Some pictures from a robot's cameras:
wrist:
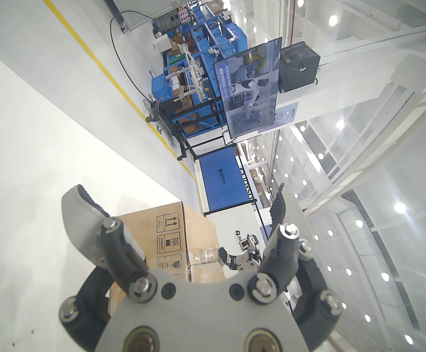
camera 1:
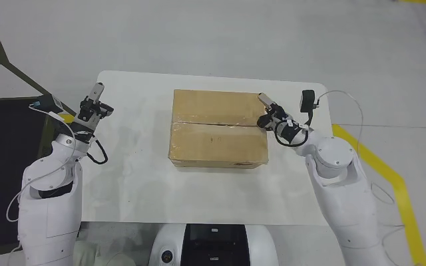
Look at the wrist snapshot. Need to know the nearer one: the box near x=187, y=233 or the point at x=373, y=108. the box near x=187, y=233
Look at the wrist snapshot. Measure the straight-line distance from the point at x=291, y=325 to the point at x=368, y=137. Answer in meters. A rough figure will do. 5.3 m
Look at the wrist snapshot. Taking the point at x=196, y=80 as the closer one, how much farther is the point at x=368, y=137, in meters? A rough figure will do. 1.1 m
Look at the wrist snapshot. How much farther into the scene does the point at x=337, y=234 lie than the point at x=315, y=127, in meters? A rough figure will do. 0.7 m
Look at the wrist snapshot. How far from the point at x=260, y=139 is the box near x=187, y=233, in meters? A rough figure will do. 5.6 m
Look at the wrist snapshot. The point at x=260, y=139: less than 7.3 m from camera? yep
